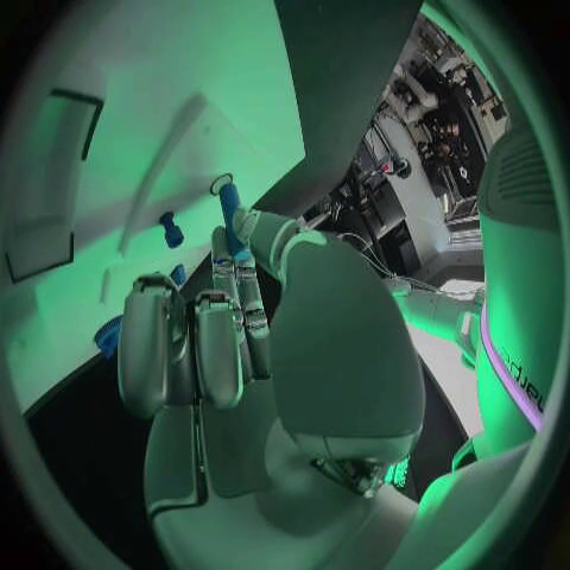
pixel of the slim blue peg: (229, 203)
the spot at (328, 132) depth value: 6.7 inches
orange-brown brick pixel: No orange-brown brick visible
